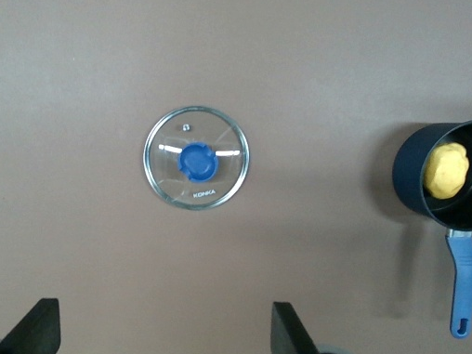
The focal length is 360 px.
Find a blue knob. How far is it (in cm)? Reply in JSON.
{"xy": [195, 158], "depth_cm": 56.0}
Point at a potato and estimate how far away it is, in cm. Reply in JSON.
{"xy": [446, 171], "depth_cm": 55.6}
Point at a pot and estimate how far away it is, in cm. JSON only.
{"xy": [409, 178], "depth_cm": 56.1}
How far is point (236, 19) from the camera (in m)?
0.567
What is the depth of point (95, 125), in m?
0.587
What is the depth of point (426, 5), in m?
0.572
